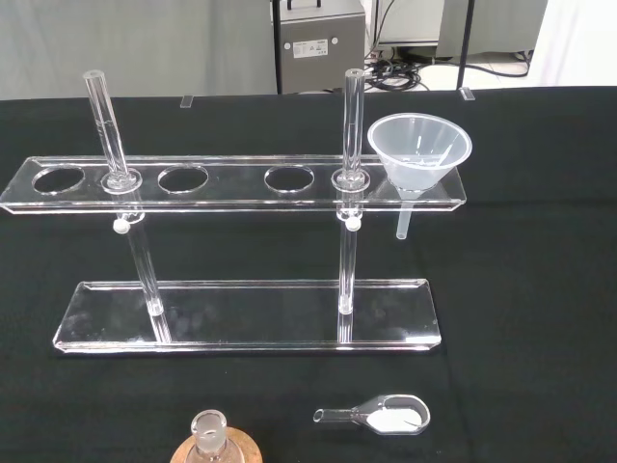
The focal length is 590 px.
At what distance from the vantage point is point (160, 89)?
165.3cm

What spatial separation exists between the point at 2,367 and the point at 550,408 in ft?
1.786

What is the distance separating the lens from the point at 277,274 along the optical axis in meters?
0.706

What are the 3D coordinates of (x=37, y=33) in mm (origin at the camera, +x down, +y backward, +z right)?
(-499, -1483, -684)

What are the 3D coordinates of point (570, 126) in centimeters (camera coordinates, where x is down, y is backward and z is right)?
(-17.3, -97.1, 42.3)

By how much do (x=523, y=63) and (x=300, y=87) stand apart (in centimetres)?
130.1

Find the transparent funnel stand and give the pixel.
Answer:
(241, 315)

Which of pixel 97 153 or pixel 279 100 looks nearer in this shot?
pixel 97 153

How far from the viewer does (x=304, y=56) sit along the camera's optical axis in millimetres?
1731

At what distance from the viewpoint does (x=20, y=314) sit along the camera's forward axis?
657mm

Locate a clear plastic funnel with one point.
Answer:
[418,151]

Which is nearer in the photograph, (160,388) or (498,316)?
(160,388)

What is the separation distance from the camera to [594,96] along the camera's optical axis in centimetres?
105.0

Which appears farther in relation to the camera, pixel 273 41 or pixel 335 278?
pixel 273 41

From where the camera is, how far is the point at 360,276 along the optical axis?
0.705 meters

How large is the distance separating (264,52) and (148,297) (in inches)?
46.85

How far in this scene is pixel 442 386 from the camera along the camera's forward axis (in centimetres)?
58.6

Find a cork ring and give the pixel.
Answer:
[249,448]

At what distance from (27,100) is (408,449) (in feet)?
2.867

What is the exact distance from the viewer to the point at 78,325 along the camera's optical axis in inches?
25.30
